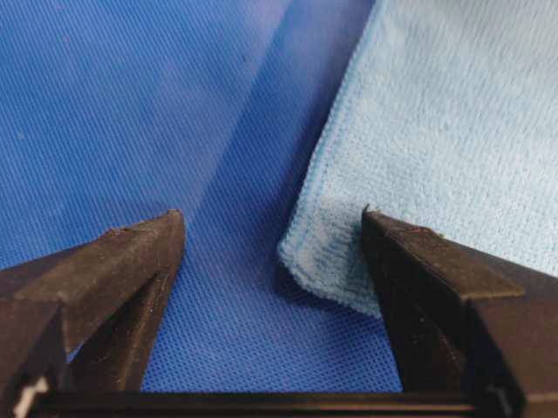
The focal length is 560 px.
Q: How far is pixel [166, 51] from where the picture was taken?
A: The z-distance from the camera to pixel [166, 51] is 6.7 inches.
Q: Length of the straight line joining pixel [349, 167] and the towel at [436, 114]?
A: distance from pixel [349, 167] to the towel at [436, 114] is roughly 1.3 inches
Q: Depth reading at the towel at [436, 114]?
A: The depth at the towel at [436, 114] is 6.9 inches.
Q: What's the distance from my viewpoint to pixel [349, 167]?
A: In this image, the depth of pixel [349, 167] is roughly 6.6 inches.
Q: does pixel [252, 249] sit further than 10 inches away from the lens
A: nope
